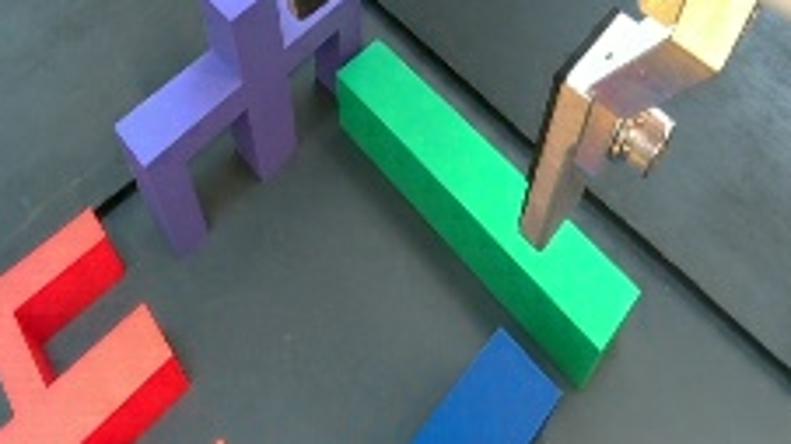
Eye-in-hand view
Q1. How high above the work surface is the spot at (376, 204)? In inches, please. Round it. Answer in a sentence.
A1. It's 0 inches up.

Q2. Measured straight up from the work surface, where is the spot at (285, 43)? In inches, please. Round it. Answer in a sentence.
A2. Its height is 3 inches.

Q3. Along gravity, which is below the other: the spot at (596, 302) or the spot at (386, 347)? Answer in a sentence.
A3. The spot at (386, 347) is lower.

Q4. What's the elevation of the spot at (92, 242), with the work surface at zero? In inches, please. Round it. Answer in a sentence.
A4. It's 1 inch up.

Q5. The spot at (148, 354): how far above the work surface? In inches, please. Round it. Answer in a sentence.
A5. Its height is 1 inch.

